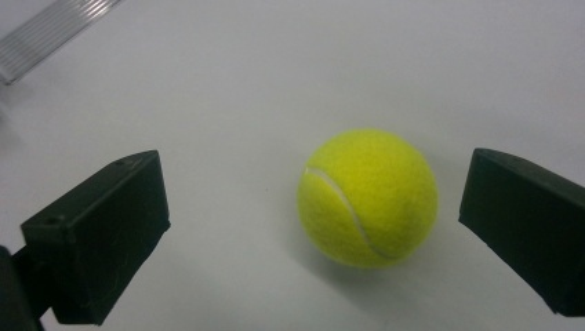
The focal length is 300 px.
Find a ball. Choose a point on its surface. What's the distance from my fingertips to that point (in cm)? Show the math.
Where the fingertips would meet: pixel (315, 182), depth ≈ 11.2 cm
Ball: pixel (369, 199), depth ≈ 11.8 cm
Forward = object depth − fingertip depth = 11.8 − 11.2 = 0.6 cm
Right of the fingertips ≈ 2.1 cm
Down from the fingertips ≈ 0.7 cm
Total distance = √(forward² + right² + down²) = √(0.6² + 2.1² + 0.7²) = 2.3 cm
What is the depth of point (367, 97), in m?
0.22
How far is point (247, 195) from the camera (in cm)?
19.8
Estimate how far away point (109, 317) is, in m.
0.18
